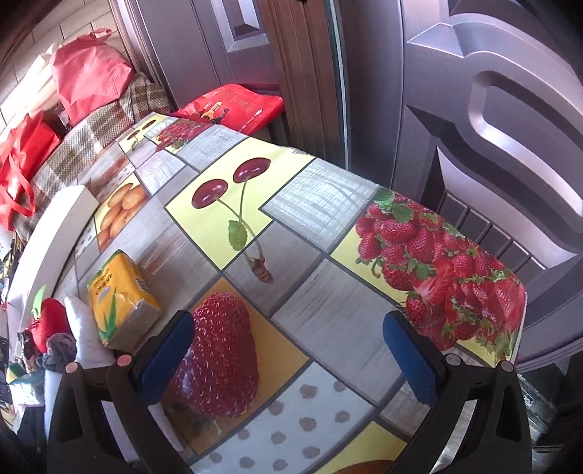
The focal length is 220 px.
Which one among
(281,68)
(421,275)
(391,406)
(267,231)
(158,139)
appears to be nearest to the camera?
(391,406)

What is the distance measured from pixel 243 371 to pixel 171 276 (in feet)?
0.314

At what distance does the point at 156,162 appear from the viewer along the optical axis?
0.274 meters

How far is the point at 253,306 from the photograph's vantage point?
137mm

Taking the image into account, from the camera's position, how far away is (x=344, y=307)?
0.412ft

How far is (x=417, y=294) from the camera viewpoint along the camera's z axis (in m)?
0.119

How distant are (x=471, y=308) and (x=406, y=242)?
0.214ft

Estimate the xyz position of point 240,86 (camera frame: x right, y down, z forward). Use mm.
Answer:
(-155, -512, 570)

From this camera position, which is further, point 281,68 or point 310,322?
point 281,68

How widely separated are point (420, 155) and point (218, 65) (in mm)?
690

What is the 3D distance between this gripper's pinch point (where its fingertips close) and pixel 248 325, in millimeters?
29

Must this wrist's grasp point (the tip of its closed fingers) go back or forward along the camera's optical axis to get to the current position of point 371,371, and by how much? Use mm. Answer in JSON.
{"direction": "back", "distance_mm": 27}

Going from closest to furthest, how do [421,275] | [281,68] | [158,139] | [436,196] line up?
[421,275]
[281,68]
[158,139]
[436,196]

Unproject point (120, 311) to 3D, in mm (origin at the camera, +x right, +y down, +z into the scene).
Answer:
(-117, 45, 119)

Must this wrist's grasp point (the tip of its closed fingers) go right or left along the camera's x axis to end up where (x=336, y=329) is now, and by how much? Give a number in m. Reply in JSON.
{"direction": "right", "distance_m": 0.025}

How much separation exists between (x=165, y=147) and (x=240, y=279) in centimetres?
28.6

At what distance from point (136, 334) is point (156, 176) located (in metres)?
0.212

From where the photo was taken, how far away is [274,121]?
584mm

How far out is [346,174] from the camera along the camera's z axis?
6.92 inches

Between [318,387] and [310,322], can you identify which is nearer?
[318,387]

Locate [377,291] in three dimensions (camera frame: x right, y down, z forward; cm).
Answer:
(5.3, 2.7, 12.6)

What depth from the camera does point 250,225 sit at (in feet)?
0.562

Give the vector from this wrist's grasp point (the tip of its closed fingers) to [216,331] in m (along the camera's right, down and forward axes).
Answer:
(-0.048, 0.018, 0.003)

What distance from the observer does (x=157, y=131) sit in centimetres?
35.5

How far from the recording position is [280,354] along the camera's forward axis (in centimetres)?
11.9

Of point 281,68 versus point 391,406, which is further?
point 281,68

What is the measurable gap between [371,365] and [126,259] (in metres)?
0.196
